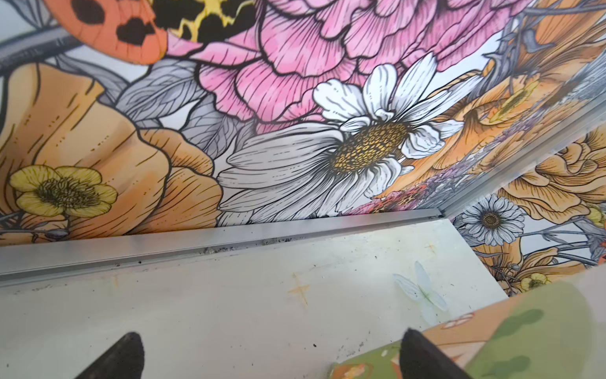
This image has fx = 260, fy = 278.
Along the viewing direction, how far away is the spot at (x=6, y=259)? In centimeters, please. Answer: Looks like 16.5 cm.
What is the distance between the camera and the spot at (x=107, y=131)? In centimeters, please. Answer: 15.0 cm from the camera.
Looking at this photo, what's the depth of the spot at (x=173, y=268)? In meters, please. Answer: Its depth is about 0.227 m.
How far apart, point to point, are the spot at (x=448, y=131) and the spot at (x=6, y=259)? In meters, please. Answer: My estimate is 0.484 m.
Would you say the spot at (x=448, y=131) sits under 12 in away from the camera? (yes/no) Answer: No
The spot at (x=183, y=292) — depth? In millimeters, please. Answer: 219 mm, roughly.
